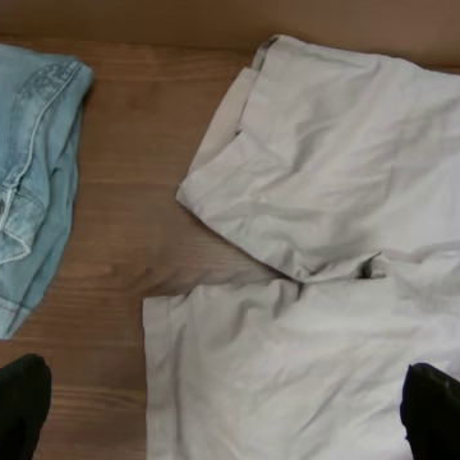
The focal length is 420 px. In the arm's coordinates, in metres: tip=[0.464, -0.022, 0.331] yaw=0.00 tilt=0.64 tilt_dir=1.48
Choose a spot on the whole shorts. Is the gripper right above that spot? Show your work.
Whole shorts: at (429, 196)
Where the gripper would land: (205, 323)
Gap right in the picture ≈ 0.248 m
Gap up in the picture ≈ 0.141 m
Picture right, in the arm's axes = (cos(yaw), sin(yaw)) = (cos(0.00), sin(0.00)) = (1.000, 0.000)
Picture up, in the arm's axes = (-sin(yaw), cos(yaw)) = (0.000, 1.000)
Move = gap right * picture right + gap up * picture up = 0.248 * (1.000, 0.000) + 0.141 * (0.000, 1.000) = (0.248, 0.141) m
New position = tip + move = (0.464, -0.022) + (0.248, 0.141) = (0.712, 0.119) m
Distance to move = sqrt(0.248^2 + 0.141^2) = 0.285 m
Lined up (within 0.02 m)? 0.285 >= 0.02, so no
